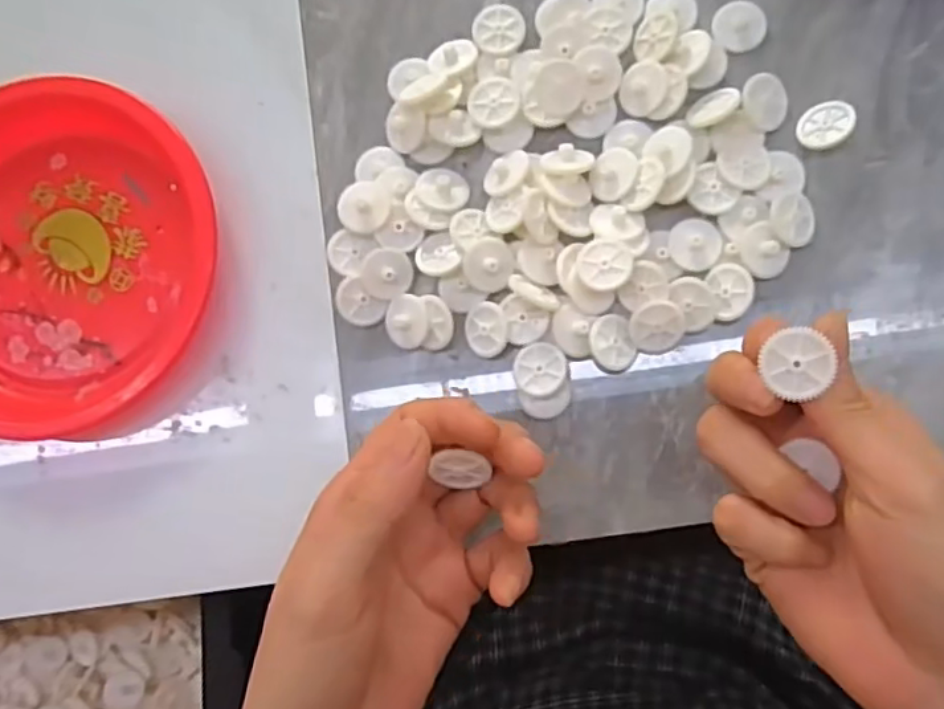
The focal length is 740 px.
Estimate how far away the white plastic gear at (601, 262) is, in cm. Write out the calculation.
Edges: (575, 265), (633, 265)
Actual span ≈ 2.3 cm
Apparent span = 633 − 575 = 58 px
Distance = focal length × actual span / apparent span = 740 × 2.3 / 58 = 29.3 cm
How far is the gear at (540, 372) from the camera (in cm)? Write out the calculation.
Edges: (542, 340), (542, 398)
Actual span ≈ 2.3 cm
Apparent span = 398 − 340 = 58 px
Distance = focal length × actual span / apparent span = 740 × 2.3 / 58 = 29.3 cm
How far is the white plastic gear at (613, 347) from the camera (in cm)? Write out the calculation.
Edges: (613, 313), (613, 373)
Actual span ≈ 2.4 cm
Apparent span = 373 − 313 = 60 px
Distance = focal length × actual span / apparent span = 740 × 2.4 / 60 = 29.6 cm
